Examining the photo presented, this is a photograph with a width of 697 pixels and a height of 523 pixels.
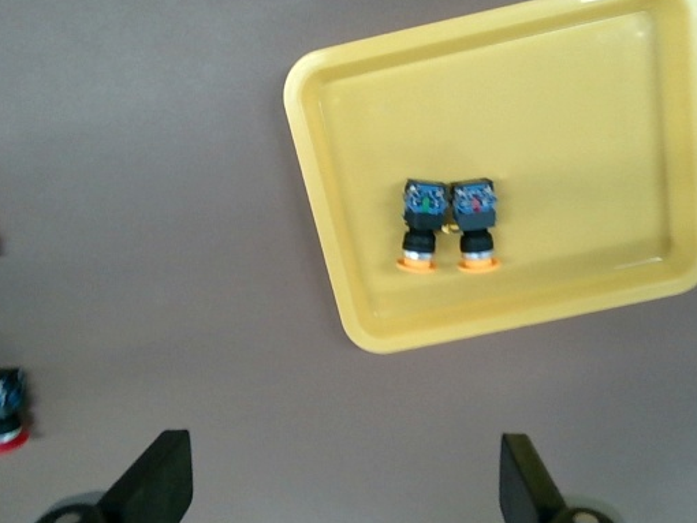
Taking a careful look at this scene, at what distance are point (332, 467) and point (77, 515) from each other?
0.473 meters

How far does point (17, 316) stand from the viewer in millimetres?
527

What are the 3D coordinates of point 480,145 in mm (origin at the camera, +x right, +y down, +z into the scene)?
(115, -101, 450)

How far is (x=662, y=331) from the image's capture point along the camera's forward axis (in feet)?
1.596

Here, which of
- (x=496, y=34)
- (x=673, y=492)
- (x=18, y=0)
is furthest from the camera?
(x=673, y=492)

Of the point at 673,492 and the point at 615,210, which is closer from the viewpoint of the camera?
the point at 615,210

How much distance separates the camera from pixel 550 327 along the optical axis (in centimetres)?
49.3

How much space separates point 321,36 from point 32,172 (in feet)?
0.928

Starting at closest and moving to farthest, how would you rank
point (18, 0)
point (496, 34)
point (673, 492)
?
point (496, 34), point (18, 0), point (673, 492)

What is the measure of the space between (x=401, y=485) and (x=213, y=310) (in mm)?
267

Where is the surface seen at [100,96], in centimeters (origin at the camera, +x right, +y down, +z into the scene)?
(-21.0, -14.1, 46.1)

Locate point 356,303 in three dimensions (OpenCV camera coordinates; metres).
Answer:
(0.008, 0.038, 0.484)

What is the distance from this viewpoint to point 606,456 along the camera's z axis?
0.530m

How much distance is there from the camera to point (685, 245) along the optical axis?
0.450 m

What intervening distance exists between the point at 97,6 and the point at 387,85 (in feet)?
0.800

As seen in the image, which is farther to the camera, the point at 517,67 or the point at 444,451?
the point at 444,451

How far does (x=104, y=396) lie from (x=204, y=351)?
11.7 centimetres

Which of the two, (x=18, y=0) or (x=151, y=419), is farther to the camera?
(x=151, y=419)

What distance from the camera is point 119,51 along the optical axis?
449mm

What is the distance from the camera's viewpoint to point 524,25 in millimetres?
402

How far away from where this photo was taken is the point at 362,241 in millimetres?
483

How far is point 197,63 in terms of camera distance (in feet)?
1.467

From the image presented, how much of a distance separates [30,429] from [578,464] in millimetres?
567
